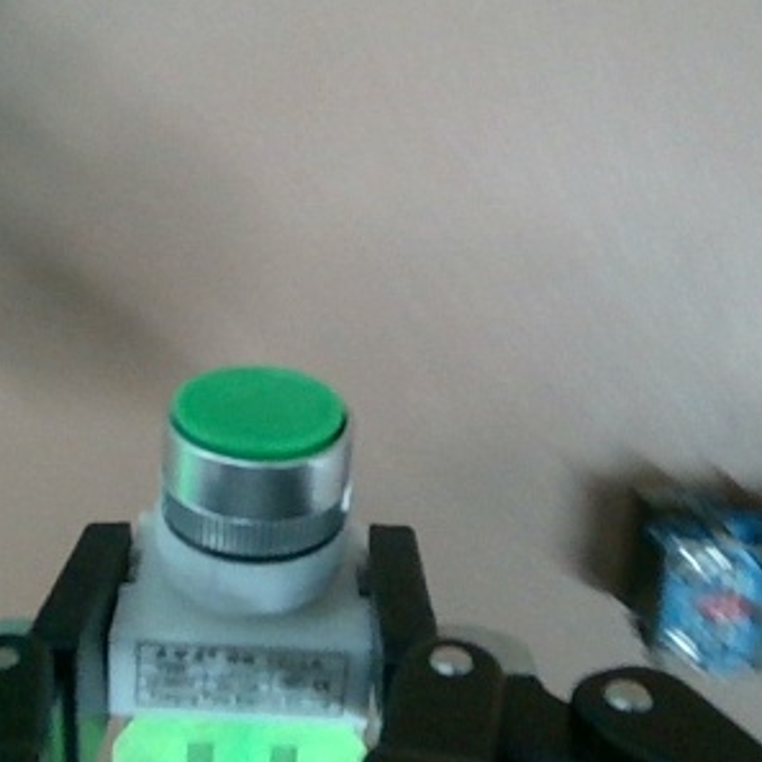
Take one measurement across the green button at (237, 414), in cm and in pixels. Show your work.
Actual size: about 2.4 cm
Edges: (173, 414), (345, 414)
Size in pixels = 345 - 173 = 172 px
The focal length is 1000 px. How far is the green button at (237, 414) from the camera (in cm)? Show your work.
Distance from the camera = focal length * actual size / size in pixels = 1000 * 2.4 / 172 = 14.0 cm
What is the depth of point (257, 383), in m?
0.15
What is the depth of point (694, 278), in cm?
24.7
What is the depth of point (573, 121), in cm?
23.7
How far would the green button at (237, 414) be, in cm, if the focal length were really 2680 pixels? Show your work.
Distance from the camera = focal length * actual size / size in pixels = 2680 * 2.4 / 172 = 37.4 cm
